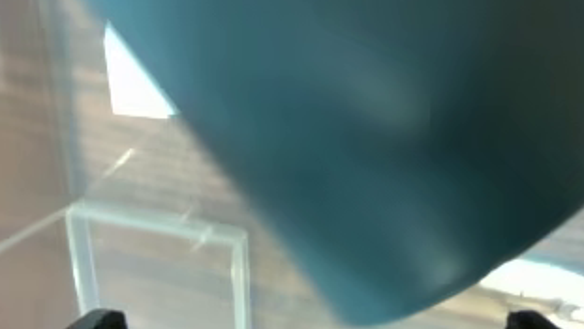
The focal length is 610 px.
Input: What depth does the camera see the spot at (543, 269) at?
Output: 18.3cm.
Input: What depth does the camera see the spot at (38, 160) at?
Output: 23.4cm.
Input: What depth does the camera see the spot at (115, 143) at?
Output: 21.5cm.
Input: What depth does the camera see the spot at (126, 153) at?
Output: 21.5cm.
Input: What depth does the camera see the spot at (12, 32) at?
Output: 21.3cm.
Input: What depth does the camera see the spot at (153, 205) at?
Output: 22.1cm.
